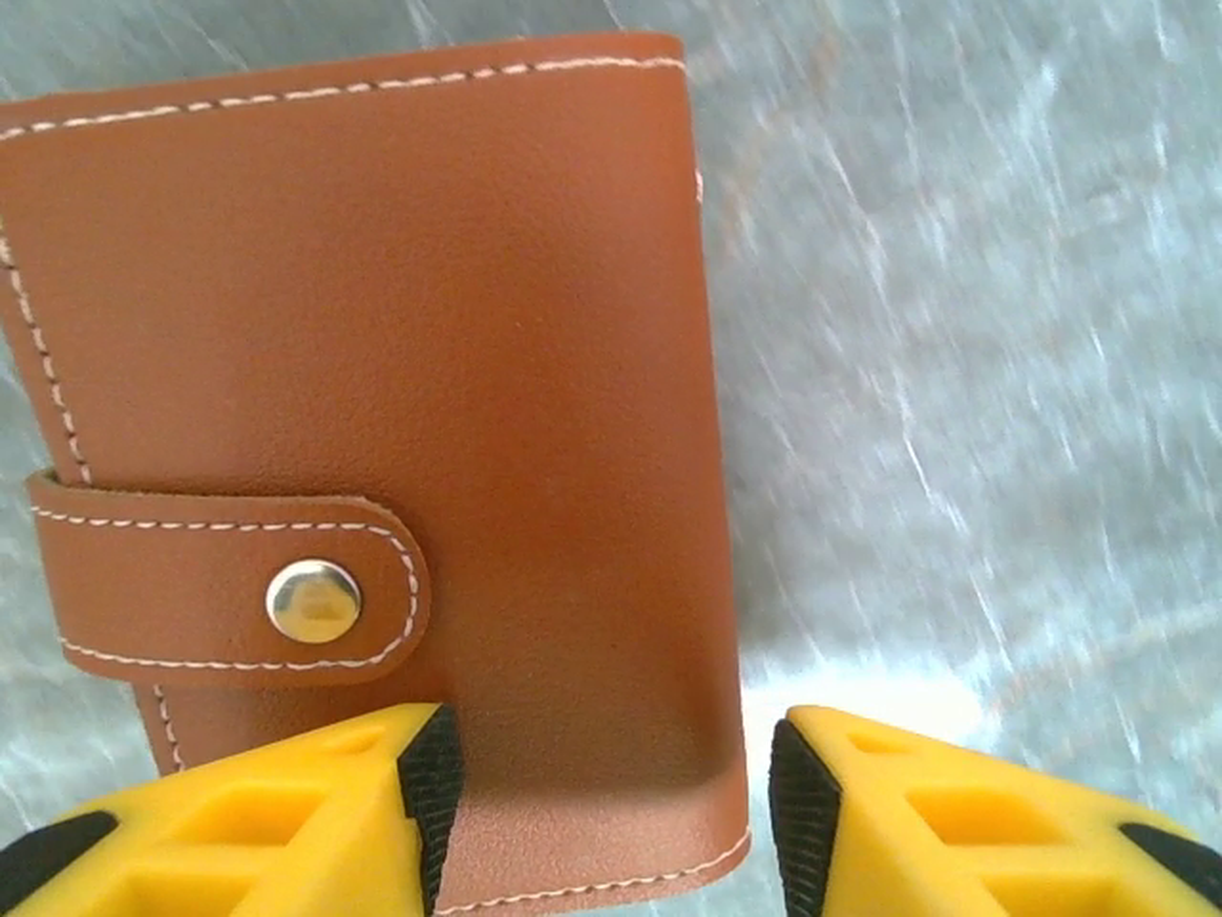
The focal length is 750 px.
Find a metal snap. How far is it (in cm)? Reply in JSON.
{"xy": [316, 602], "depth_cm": 8.1}
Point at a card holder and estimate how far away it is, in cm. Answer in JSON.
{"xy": [384, 325], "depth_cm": 7.7}
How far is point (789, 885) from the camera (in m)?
0.089
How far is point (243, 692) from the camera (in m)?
0.086
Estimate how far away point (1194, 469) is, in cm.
11.4
